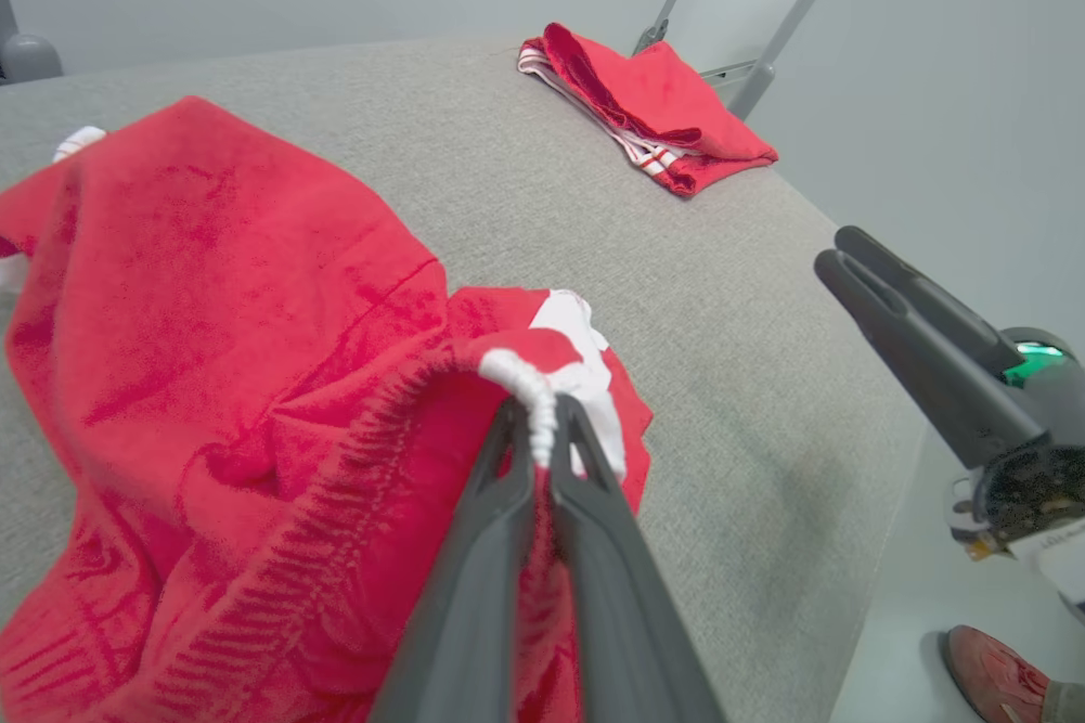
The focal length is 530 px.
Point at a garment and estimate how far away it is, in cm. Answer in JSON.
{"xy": [646, 99], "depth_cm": 42.8}
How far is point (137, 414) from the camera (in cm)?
13.1
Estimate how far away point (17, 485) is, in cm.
15.0
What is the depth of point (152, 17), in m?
0.500
